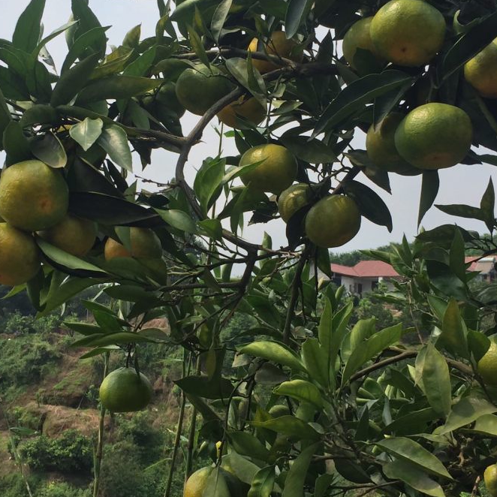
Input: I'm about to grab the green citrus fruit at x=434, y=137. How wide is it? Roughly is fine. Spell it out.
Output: seven centimetres
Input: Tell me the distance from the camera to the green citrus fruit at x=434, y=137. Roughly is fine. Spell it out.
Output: eighty-one centimetres
